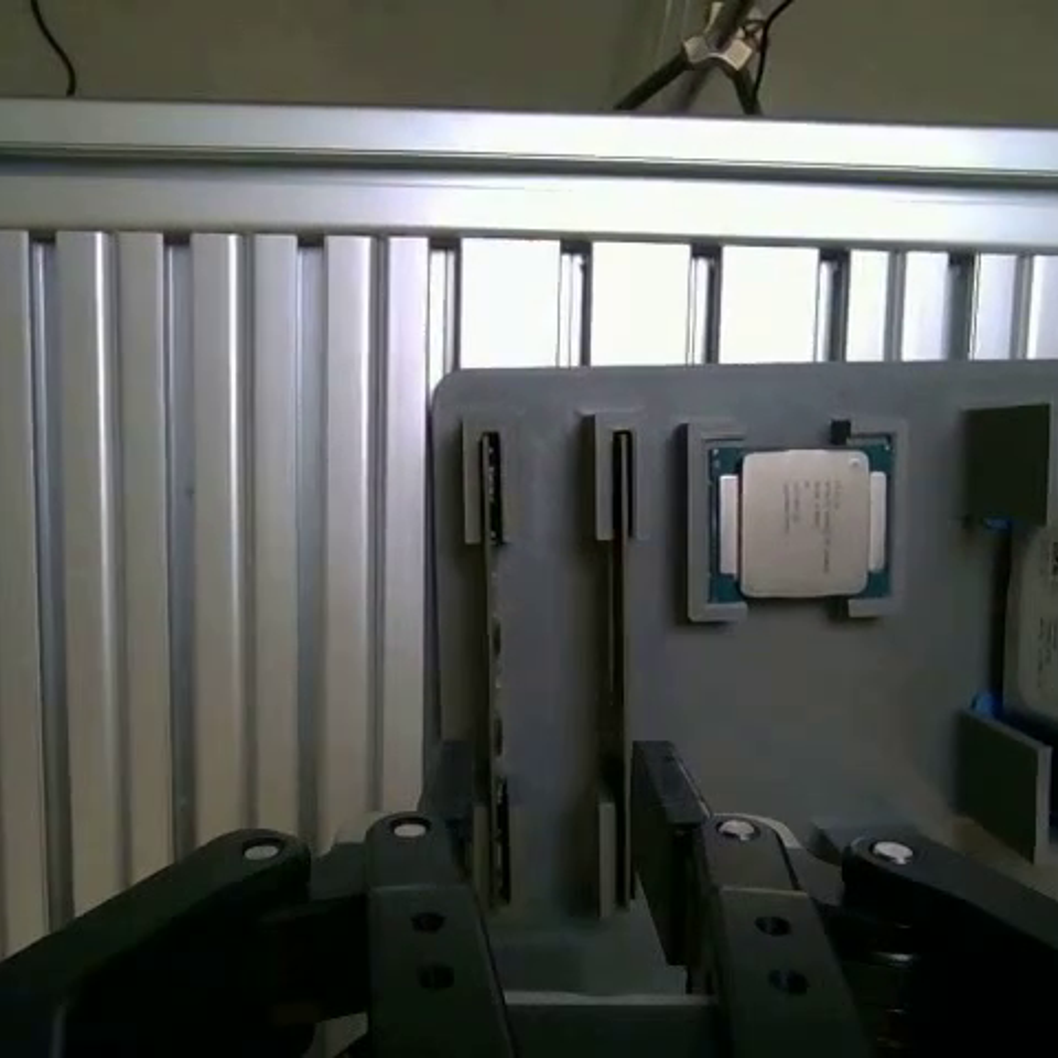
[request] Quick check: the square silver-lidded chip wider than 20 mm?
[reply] Yes.
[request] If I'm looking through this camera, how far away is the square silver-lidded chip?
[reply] 248 mm.
